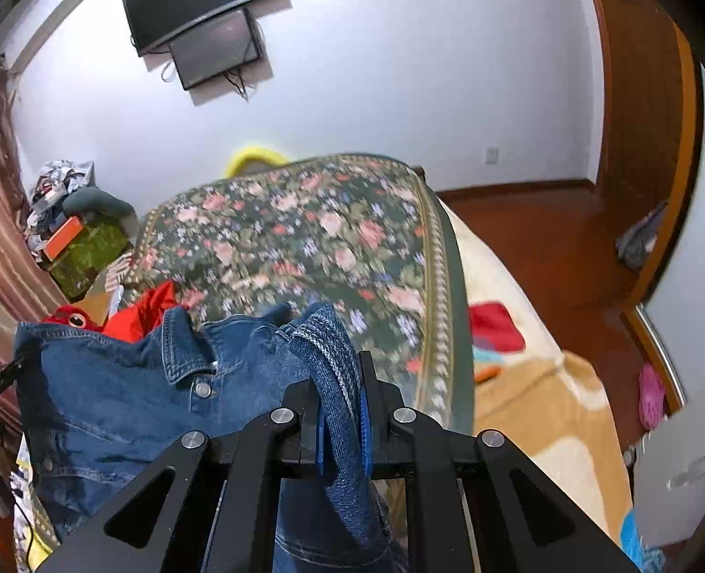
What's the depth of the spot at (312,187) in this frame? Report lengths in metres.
It's roughly 0.593 m from the lens.
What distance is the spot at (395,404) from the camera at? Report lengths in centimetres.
The camera is 8.6 cm from the spot at (395,404).
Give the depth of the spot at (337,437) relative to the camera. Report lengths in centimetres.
Roughly 8.5 cm.
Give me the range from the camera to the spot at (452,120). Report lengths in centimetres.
Close to 121.2 cm.
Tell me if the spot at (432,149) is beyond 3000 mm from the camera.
No
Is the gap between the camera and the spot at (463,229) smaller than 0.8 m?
Yes
